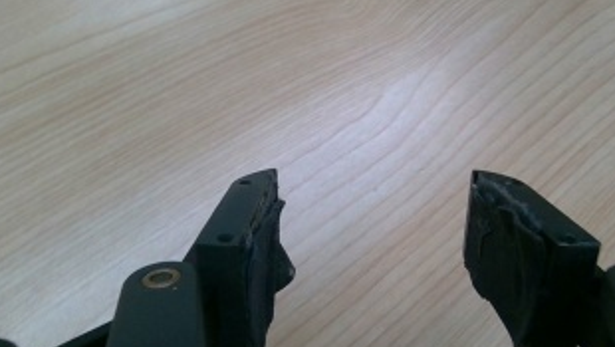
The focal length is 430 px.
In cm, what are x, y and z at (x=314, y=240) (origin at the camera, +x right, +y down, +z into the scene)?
(0.3, 2.4, 15.4)

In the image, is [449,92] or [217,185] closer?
[217,185]

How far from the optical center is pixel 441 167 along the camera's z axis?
0.556 feet

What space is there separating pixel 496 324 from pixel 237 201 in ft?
0.37

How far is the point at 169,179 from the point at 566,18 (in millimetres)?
197

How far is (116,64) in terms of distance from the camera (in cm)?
17.1

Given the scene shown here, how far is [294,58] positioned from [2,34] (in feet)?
0.36

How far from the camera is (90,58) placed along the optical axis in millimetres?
171

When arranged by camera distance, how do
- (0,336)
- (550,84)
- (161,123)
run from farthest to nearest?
(550,84)
(161,123)
(0,336)

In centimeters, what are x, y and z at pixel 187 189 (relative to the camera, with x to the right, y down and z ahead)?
(-4.3, 0.6, 15.6)

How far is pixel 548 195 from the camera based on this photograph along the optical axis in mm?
170

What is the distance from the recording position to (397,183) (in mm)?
165

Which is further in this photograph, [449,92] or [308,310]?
[449,92]

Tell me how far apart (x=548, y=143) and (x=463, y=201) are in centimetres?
5.0

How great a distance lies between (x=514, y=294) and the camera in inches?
3.19

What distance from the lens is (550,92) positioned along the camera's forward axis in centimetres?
18.8

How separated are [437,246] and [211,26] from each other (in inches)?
4.98

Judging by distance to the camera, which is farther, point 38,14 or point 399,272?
point 38,14

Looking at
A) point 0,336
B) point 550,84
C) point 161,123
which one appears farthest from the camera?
point 550,84

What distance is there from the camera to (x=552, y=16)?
0.20 m

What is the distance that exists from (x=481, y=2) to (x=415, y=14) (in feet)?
0.12

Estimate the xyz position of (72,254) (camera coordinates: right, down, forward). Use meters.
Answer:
(-0.078, 0.027, 0.145)

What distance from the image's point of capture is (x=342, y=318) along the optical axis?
145mm
